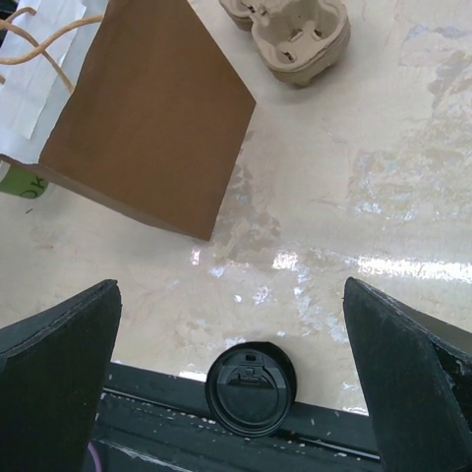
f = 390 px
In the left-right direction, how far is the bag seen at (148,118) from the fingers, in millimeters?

Left: 80 millimeters.

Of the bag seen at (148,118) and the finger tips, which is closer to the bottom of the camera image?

The finger tips.

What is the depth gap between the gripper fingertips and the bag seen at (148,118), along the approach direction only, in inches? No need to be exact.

About 10 inches.

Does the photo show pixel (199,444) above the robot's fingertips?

No.

